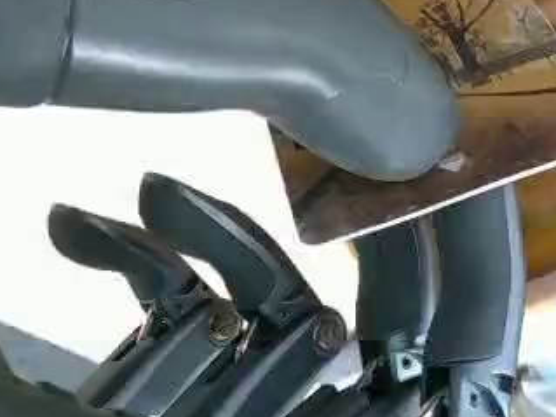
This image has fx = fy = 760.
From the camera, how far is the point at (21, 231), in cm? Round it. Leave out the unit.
37
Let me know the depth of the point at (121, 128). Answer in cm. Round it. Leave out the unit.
33
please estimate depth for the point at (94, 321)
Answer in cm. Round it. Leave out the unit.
44
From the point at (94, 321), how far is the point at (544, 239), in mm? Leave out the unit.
296
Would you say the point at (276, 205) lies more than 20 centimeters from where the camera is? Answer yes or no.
yes
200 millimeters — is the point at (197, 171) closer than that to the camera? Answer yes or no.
no
